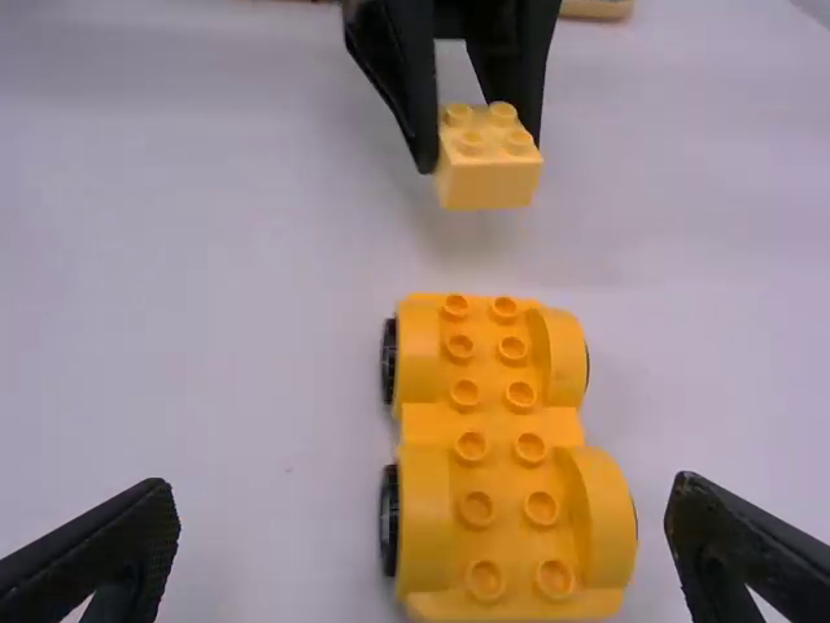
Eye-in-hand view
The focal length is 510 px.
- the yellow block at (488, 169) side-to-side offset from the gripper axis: 22 mm to the right.
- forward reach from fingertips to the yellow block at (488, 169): 102 mm.
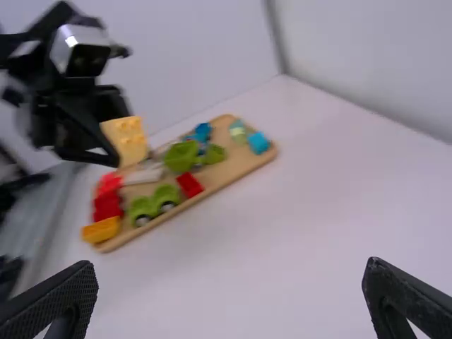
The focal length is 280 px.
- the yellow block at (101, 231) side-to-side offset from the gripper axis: 213 mm to the left.
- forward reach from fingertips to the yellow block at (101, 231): 303 mm.
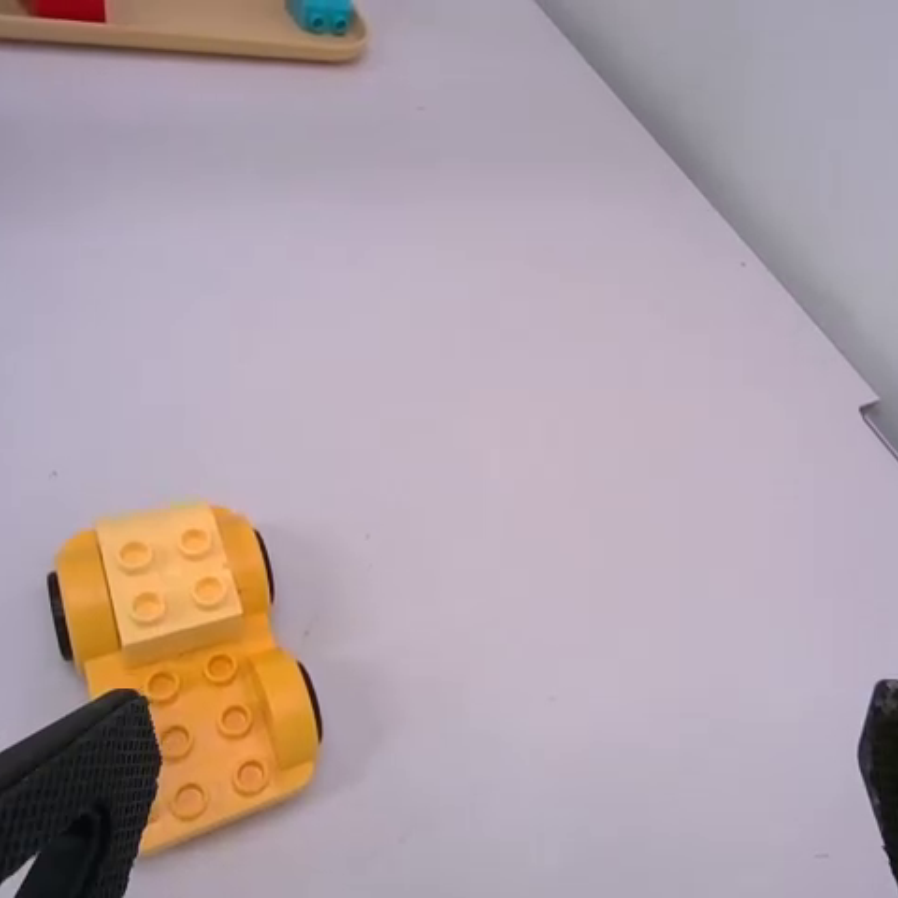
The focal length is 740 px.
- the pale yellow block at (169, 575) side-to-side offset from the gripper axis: 94 mm to the left.
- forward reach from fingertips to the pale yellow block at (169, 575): 99 mm.
